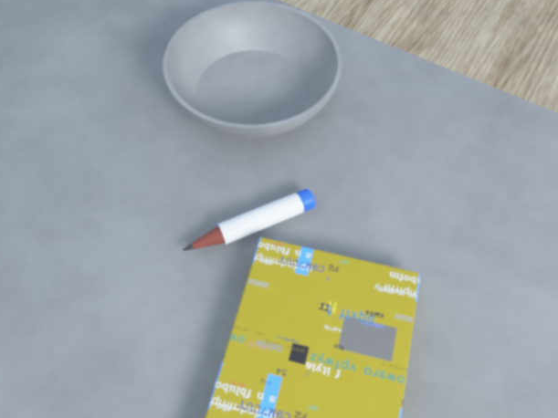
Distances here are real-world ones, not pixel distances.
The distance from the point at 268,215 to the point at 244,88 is 11 cm.
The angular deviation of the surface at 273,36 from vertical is 38°.
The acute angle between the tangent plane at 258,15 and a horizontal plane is 68°.
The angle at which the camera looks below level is 57°.
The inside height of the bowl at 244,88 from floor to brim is 3 cm.
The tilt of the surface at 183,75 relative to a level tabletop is 54°.
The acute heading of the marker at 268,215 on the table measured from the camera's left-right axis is 27°.
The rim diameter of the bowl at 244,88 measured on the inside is 11 cm.
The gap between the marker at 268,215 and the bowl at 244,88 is 4 cm.
